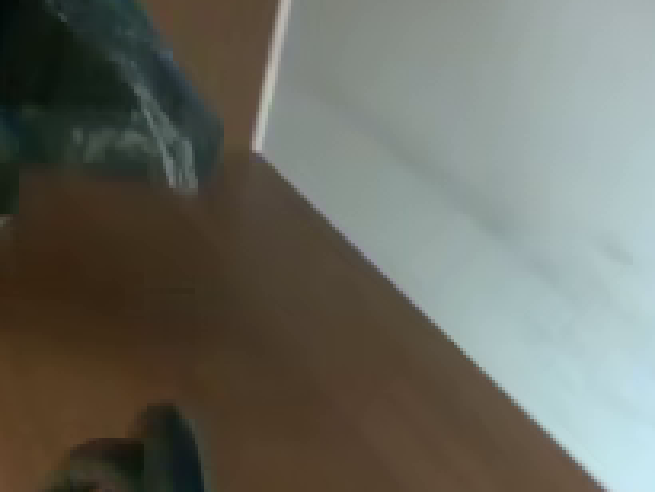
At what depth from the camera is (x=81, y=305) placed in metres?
0.88

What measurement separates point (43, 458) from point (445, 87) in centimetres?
47.4

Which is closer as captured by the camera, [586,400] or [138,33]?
[138,33]

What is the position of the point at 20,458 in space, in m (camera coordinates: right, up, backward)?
(-0.215, -0.148, -0.709)

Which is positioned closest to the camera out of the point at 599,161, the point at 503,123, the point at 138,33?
the point at 138,33

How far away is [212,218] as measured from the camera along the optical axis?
3.483ft

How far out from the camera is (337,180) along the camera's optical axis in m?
1.09

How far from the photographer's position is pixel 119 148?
250mm

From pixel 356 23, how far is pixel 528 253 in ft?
1.03

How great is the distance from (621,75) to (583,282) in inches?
6.34

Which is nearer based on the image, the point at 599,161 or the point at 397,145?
the point at 599,161

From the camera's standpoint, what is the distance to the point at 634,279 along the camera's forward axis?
783 millimetres

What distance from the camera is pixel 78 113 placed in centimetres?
25.4

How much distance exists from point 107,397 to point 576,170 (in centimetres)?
39.8

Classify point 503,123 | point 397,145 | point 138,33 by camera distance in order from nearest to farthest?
1. point 138,33
2. point 503,123
3. point 397,145

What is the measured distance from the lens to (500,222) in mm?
893

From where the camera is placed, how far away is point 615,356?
0.80 metres

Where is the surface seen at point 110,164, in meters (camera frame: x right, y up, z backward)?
(-0.054, 0.020, -0.252)

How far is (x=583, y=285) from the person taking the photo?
2.707 feet

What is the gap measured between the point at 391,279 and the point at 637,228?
302 millimetres

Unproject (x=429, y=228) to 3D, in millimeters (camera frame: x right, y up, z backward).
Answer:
(91, 17, -972)

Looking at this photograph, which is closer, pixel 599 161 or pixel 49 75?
pixel 49 75

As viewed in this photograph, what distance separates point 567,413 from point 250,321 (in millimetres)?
274
